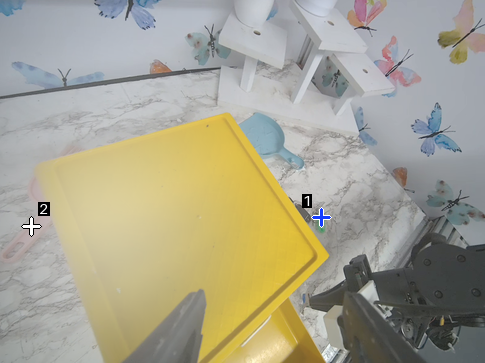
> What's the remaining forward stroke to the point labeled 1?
About 35.0 cm
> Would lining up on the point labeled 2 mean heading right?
No
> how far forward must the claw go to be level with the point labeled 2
About 19.3 cm
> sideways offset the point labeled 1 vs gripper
11.8 cm to the right
